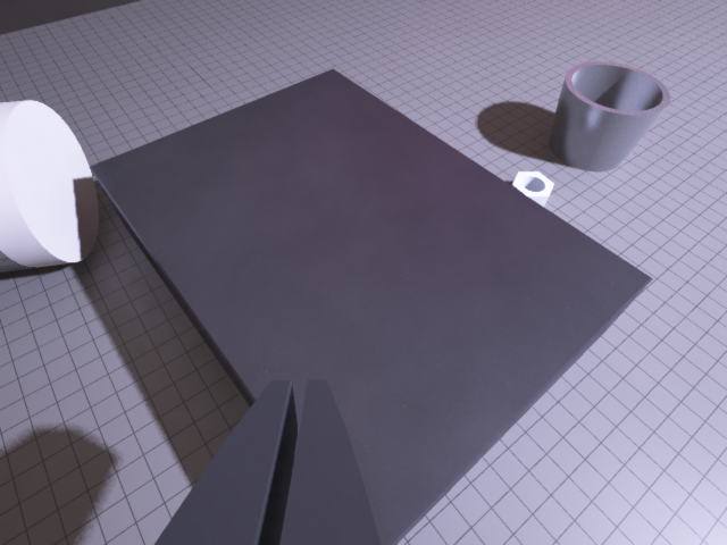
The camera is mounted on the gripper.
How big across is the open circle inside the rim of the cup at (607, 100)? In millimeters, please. 46 mm
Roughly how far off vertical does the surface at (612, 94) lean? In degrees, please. 7 degrees
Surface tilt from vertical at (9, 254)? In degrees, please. 9 degrees
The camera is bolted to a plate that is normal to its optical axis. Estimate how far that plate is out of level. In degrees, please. 37 degrees
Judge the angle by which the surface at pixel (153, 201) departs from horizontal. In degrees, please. 0 degrees
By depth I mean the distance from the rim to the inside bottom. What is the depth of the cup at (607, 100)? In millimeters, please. 32 mm
